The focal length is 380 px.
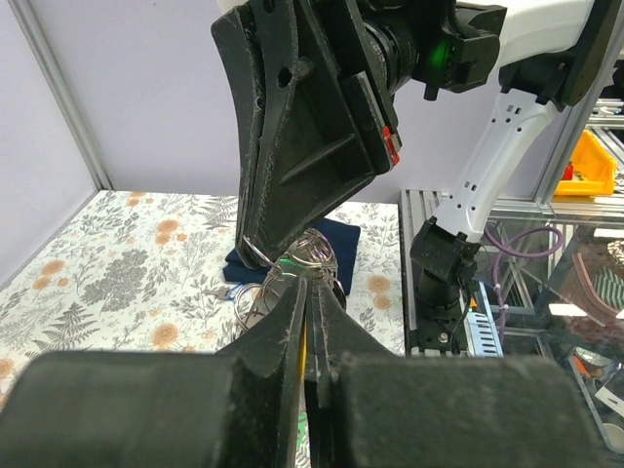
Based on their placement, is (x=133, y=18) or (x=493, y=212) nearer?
(x=133, y=18)

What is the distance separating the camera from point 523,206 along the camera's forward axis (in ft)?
2.639

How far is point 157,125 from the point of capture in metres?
0.828

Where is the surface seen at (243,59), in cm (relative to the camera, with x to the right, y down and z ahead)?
(-3.3, -8.3, 17.6)

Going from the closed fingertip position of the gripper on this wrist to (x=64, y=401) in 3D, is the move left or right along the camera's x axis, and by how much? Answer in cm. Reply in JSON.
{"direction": "left", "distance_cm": 1.7}

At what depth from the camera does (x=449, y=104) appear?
731 millimetres

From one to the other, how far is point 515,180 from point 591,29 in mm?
447

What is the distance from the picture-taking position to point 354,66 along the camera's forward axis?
183 mm

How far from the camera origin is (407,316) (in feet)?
1.968

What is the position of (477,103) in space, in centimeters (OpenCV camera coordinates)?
(31.3, -26.0, 72.3)

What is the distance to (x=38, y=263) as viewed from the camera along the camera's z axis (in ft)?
2.355

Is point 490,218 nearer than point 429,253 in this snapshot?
No

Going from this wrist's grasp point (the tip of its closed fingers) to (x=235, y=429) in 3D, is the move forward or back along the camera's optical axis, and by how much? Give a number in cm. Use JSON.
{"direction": "back", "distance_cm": 11.2}

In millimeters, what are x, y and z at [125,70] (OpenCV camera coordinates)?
(-382, -340, 757)

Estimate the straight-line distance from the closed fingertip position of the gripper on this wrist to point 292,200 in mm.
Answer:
41

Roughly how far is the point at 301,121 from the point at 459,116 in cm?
66.5

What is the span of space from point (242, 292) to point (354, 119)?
489 mm

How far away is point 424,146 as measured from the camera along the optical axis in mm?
794

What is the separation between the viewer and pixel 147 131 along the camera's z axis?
84.0 cm

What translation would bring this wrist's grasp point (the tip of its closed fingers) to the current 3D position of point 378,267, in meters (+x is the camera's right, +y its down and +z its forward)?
(0.119, 0.032, 0.531)

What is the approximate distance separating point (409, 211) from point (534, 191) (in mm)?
274

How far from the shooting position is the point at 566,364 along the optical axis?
0.526 m

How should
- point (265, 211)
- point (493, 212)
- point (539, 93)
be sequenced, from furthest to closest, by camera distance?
point (493, 212) → point (539, 93) → point (265, 211)

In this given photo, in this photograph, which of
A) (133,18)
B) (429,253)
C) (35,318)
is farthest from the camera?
(133,18)

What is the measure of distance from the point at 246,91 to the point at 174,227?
0.665 m

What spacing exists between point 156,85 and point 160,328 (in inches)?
19.46

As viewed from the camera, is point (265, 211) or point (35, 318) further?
point (35, 318)
